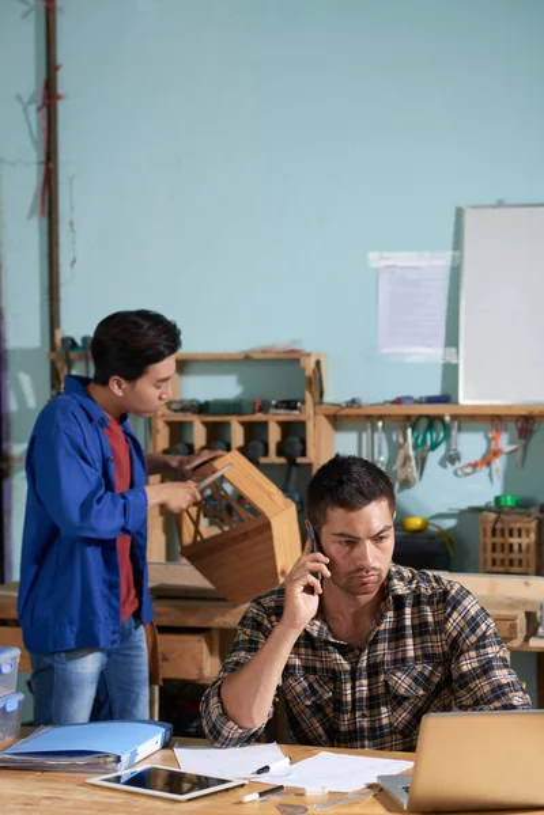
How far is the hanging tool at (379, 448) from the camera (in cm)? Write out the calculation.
Edge pixels: (381, 419), (381, 468)
True size parallel to the image plane ≈ 20.9 cm
Size in pixels = 468 − 419 = 49 px
Focal length ≈ 1160 px
Depth = focal length × true size / size in pixels = 1160 × 20.9 / 49 = 494.8 cm
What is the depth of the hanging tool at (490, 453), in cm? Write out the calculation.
Edge pixels: (455, 473), (503, 433)
True size parallel to the image plane ≈ 26.0 cm
Size in pixels = √((503 − 455)² + (473 − 433)²) = 62 px
Depth = focal length × true size / size in pixels = 1160 × 26.0 / 62 = 486.5 cm
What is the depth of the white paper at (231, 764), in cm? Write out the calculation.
Edge pixels: (178, 764), (288, 761)
True size parallel to the image plane ≈ 21.1 cm
Size in pixels = √((288 − 178)² + (764 − 761)²) = 110 px
Depth = focal length × true size / size in pixels = 1160 × 21.1 / 110 = 222.5 cm
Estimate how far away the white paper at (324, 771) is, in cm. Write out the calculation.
Edge pixels: (255, 781), (412, 762)
True size parallel to the image plane ≈ 29.1 cm
Size in pixels = √((412 − 255)² + (781 − 762)²) = 158 px
Depth = focal length × true size / size in pixels = 1160 × 29.1 / 158 = 213.6 cm
